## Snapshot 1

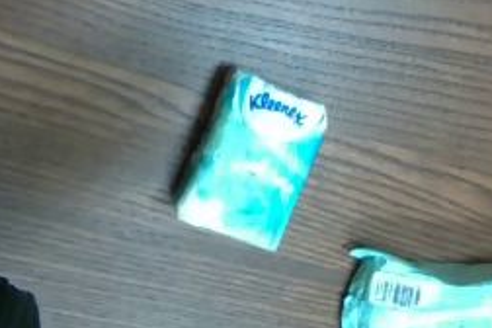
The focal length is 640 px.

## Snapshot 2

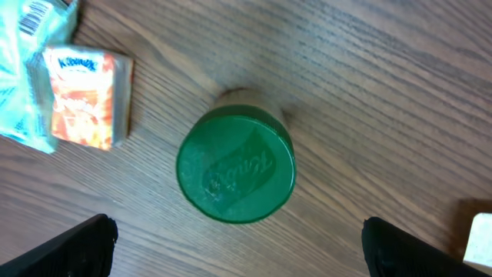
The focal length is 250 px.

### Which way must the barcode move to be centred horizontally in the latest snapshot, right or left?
Right

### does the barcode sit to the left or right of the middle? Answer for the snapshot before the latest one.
Right

